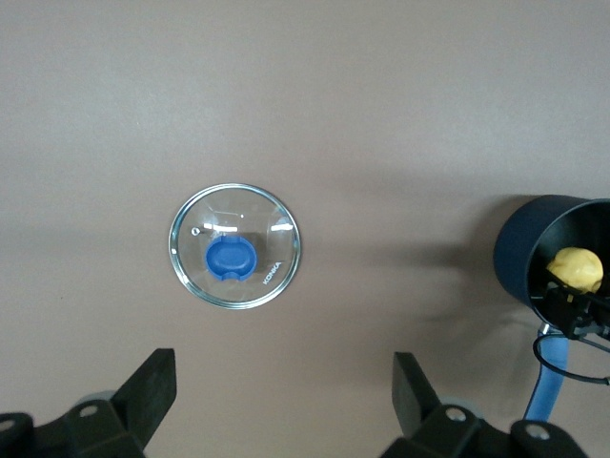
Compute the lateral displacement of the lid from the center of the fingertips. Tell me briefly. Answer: Roughly 8.8 centimetres left for the lid.
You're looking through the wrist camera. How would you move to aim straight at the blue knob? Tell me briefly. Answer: The move is 8.2 centimetres left and 0.7 centimetres up.
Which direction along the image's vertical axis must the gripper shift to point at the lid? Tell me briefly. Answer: Go up.
